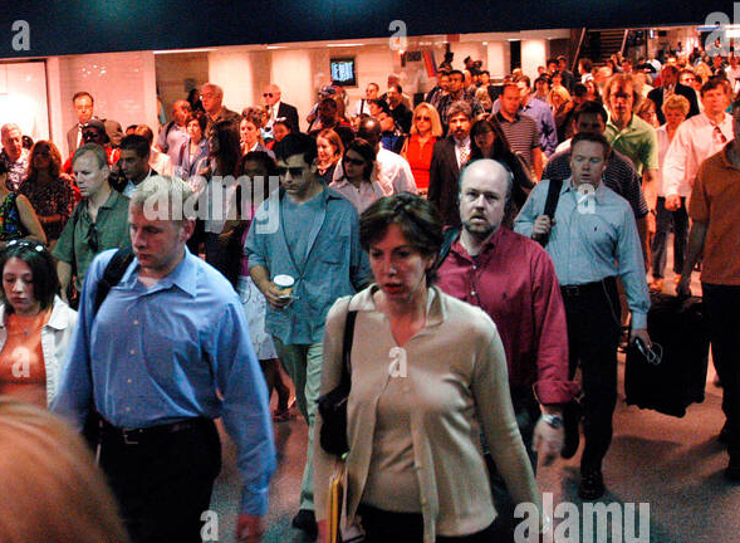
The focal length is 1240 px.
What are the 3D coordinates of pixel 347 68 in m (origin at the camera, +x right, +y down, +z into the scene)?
(-0.34, -3.00, 18.33)

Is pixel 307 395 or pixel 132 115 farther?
pixel 132 115

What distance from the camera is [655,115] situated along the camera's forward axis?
1491 cm

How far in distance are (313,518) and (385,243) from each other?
2.50m

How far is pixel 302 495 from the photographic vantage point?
5.40 m

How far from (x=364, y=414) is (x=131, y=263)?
1.04 m

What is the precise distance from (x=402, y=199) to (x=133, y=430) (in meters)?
1.08

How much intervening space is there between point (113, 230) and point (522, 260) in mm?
2949

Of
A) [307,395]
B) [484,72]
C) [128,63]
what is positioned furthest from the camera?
[484,72]

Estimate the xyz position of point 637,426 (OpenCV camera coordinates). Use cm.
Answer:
(146, 86, 709)

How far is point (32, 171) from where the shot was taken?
27.1 ft

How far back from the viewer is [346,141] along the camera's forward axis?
29.4 ft

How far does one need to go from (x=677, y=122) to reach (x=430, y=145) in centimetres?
233

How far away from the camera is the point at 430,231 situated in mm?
3272

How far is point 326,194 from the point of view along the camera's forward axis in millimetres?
5823

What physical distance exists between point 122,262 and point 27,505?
2.55 m

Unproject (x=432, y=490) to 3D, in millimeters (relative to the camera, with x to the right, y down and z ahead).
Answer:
(150, 537, 3080)

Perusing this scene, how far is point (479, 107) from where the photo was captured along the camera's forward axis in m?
13.2

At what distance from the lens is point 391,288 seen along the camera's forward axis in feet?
10.7

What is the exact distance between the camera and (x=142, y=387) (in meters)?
3.63

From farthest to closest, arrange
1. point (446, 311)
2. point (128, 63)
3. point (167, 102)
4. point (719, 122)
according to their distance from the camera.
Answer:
point (167, 102) > point (128, 63) > point (719, 122) > point (446, 311)

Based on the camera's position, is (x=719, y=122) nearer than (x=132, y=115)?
Yes

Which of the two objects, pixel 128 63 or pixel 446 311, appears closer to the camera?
pixel 446 311
